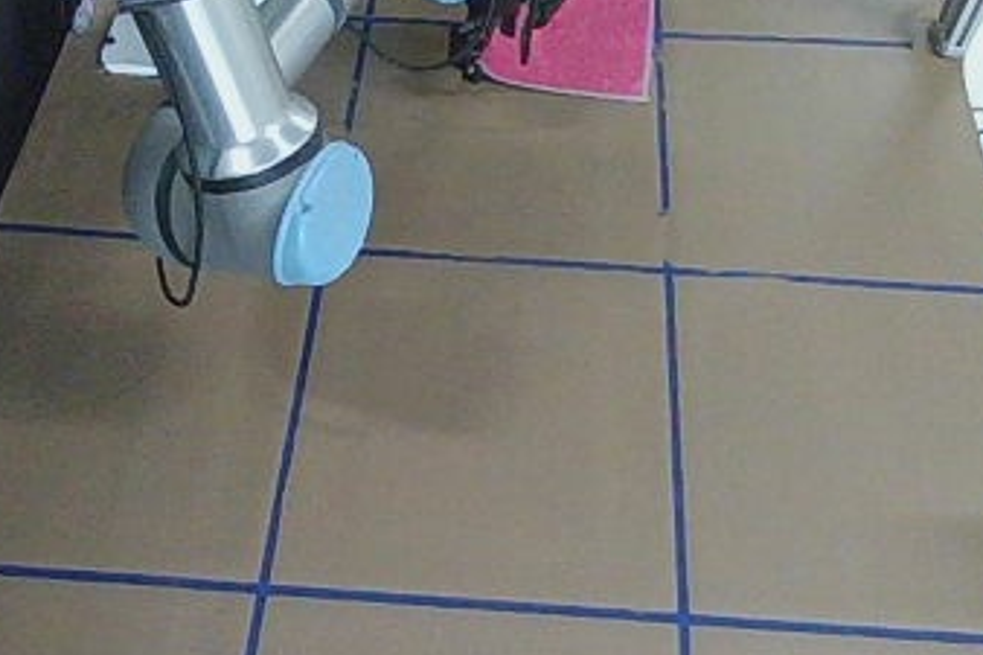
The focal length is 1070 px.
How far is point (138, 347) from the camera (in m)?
1.174
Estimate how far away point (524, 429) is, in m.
1.118
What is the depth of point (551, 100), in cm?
139.0
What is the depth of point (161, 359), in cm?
116.4
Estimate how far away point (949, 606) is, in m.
1.010
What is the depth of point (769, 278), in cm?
122.7
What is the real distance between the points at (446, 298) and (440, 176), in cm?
18.2
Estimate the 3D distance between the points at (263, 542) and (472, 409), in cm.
25.4
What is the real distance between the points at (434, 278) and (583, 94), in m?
0.346
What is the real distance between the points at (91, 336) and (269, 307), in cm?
19.7
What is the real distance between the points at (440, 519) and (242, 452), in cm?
21.8
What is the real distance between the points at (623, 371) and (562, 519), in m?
0.187
